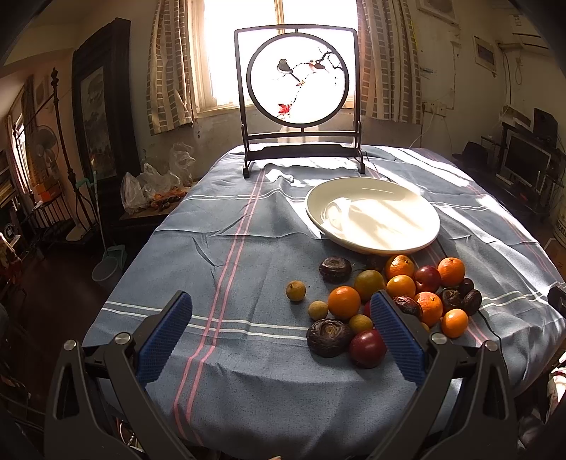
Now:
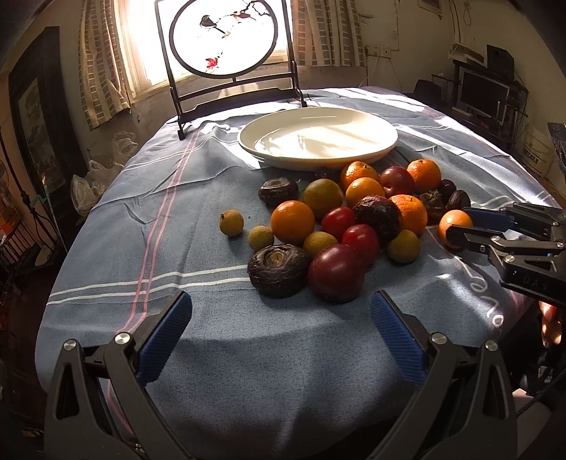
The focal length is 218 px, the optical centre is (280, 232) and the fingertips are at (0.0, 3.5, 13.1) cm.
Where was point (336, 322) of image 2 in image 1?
[360, 381]
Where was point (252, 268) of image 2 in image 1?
[311, 335]
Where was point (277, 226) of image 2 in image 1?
[333, 304]
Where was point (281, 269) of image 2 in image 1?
[332, 339]
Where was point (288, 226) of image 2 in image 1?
[341, 307]
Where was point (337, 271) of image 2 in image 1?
[369, 348]
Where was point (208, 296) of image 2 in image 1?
[273, 347]
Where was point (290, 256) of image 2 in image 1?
[339, 332]
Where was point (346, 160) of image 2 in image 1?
[393, 253]
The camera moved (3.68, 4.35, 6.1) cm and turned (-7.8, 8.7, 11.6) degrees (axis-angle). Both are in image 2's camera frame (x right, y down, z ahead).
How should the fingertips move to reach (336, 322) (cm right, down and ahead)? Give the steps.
Same point in image 1: (360, 381)
Lens distortion: too large to triangulate
Depth by eye ≈ 12.2 cm
Right of the camera ≈ 3.4 cm
Down from the camera ≈ 5.5 cm
Offset = (right, down, depth) - fingertips = (3.4, 5.5, 12.2) - (0.0, 3.5, 13.1) = (3.4, 2.0, -0.9) cm
Between the fingers? maybe
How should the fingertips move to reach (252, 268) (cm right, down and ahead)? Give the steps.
Same point in image 1: (311, 335)
Lens distortion: too large to triangulate
Depth by eye ≈ 15.3 cm
Right of the camera = (x - centre x) · depth / focal length = (252 - 280) · 15.3 / 218 = -2.0 cm
Down from the camera = (y - centre y) · depth / focal length = (268 - 232) · 15.3 / 218 = 2.5 cm
Offset = (right, down, depth) - fingertips = (-2.0, 2.5, 15.3) - (0.0, 3.5, 13.1) = (-2.0, -1.0, 2.2) cm
Between the fingers? no
